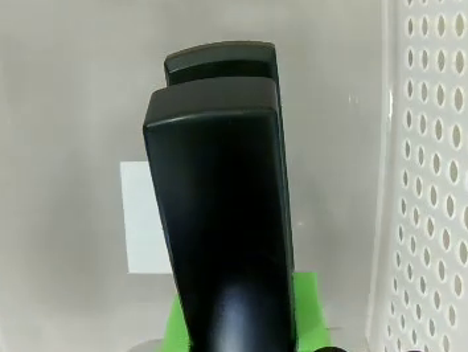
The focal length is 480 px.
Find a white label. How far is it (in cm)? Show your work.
Location: (143, 229)
Edge pixels: (136, 161), (150, 273)
Span in the image = √((150 − 136)² + (273 − 161)²) = 113 px
Physical span ≈ 5.0 cm
Distance = focal length × physical span / span in the image = 480 × 5.0 / 113 = 21.2 cm
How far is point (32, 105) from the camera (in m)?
0.19
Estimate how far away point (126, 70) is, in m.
0.18
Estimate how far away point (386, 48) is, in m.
0.18
